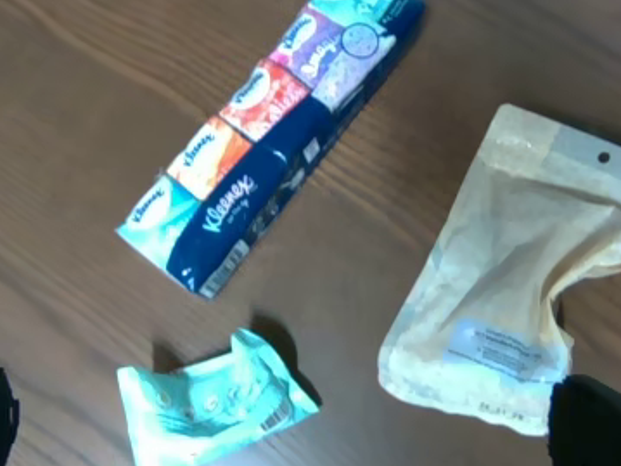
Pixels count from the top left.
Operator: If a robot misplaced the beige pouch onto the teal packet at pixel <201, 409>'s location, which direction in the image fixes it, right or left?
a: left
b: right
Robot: b: right
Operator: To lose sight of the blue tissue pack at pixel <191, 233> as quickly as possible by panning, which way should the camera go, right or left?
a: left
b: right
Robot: b: right
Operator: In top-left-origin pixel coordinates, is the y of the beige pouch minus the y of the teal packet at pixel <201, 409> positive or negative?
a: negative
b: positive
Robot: a: negative
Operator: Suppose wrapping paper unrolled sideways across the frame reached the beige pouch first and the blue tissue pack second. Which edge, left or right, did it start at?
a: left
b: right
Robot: b: right
